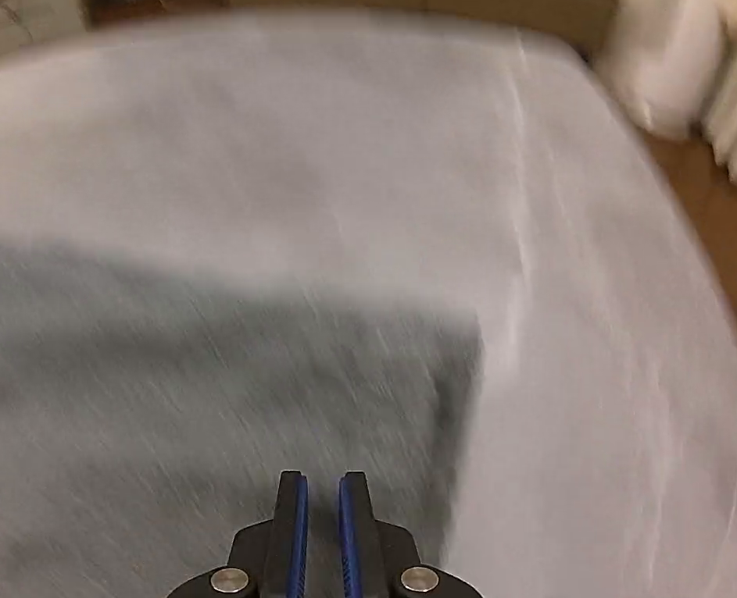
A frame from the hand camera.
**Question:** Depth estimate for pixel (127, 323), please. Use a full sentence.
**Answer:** Pixel (127, 323) is at a depth of 0.170 metres.

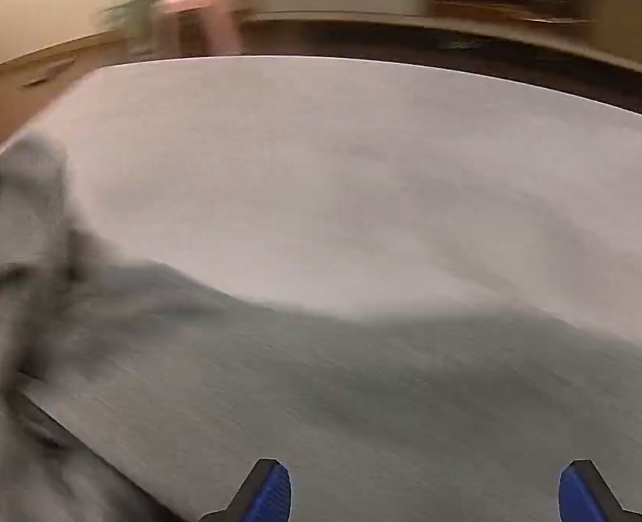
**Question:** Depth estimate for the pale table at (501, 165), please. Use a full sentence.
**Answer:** The pale table at (501, 165) is at a depth of 0.288 metres.

